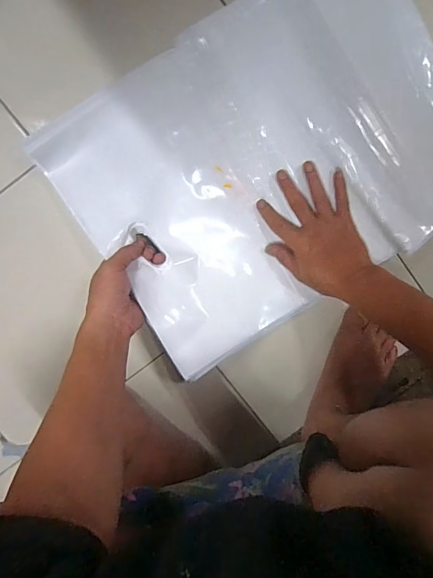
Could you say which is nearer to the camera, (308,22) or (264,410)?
(308,22)

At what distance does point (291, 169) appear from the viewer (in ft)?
1.485

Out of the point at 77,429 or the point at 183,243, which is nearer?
the point at 77,429

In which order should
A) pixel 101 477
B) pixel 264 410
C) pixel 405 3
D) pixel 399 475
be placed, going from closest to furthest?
pixel 399 475 → pixel 101 477 → pixel 405 3 → pixel 264 410

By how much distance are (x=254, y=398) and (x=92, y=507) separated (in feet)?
0.936

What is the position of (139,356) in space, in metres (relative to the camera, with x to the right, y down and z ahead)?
(-0.104, 0.091, 0.547)

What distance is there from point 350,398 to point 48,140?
1.609ft

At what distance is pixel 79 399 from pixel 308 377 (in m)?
0.315

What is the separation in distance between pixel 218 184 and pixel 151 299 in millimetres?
170

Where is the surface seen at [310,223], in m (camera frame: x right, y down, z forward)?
(0.116, -0.081, 0.446)

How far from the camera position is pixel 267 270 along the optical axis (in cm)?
49.4

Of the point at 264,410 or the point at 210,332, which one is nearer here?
the point at 210,332

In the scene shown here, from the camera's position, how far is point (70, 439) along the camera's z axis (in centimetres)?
34.7

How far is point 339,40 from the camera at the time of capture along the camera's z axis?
0.408m

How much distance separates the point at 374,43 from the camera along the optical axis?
1.325 feet

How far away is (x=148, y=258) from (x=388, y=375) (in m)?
0.365

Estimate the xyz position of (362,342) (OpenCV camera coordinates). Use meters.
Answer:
(0.201, 0.073, 0.504)

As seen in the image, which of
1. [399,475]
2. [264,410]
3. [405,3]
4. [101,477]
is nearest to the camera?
[399,475]

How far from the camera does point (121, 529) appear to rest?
1.046 feet

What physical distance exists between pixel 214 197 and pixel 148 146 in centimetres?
10.1

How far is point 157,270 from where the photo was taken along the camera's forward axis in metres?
0.486

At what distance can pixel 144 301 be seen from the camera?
0.479m

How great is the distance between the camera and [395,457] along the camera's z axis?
9.19 inches
